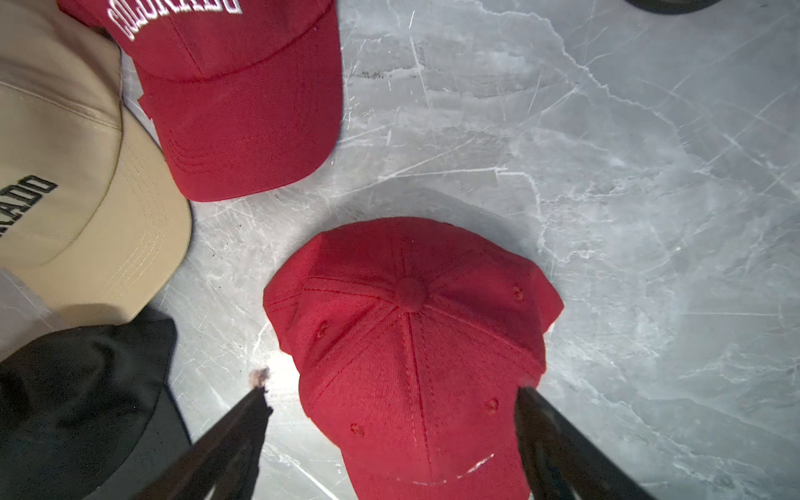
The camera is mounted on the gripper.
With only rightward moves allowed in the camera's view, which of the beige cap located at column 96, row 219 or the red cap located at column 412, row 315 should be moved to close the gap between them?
The beige cap.
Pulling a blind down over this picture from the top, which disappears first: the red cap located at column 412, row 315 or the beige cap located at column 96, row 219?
The beige cap.
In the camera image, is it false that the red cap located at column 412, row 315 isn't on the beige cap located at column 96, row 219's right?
Yes.
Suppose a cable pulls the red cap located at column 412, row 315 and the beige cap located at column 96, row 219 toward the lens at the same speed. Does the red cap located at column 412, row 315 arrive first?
Yes.
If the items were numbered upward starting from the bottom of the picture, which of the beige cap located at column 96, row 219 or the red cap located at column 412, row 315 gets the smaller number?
The red cap.
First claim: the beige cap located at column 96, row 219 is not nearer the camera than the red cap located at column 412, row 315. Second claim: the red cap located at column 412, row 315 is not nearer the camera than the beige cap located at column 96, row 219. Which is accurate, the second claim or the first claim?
The first claim.
